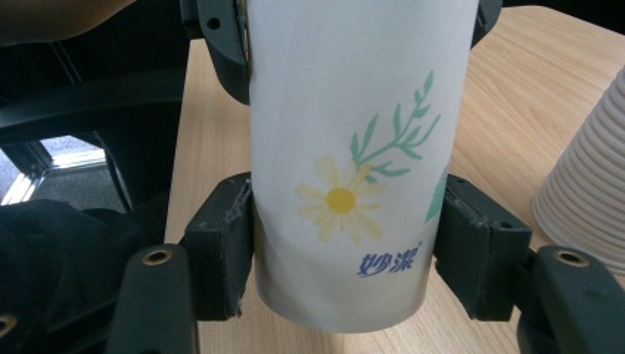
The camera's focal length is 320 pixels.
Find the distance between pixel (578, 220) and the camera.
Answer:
That's 17.9 cm.
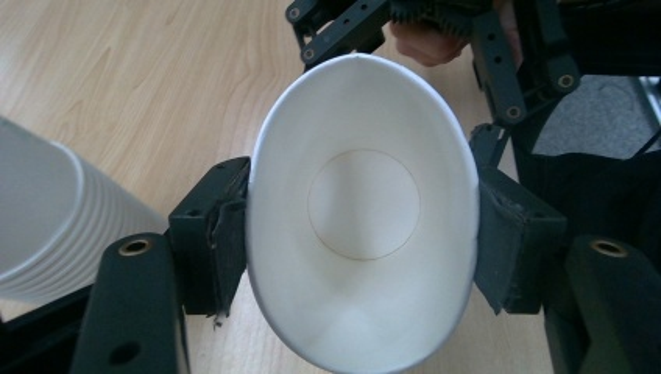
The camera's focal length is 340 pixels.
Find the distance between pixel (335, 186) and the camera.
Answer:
That's 13.2 cm.
